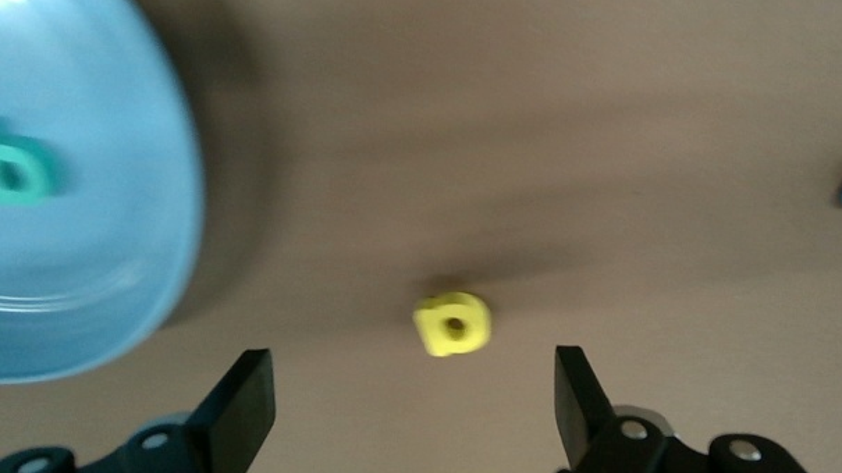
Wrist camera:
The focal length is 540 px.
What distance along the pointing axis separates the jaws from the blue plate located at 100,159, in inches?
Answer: 1.1 in
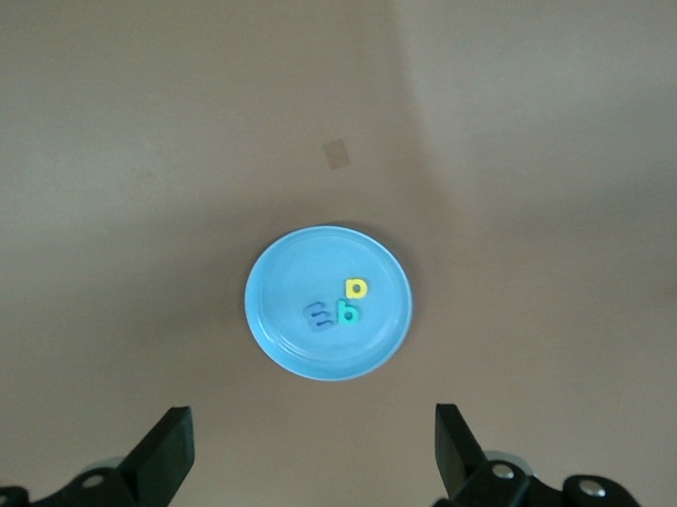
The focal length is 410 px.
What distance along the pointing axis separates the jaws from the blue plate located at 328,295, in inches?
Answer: 13.4 in
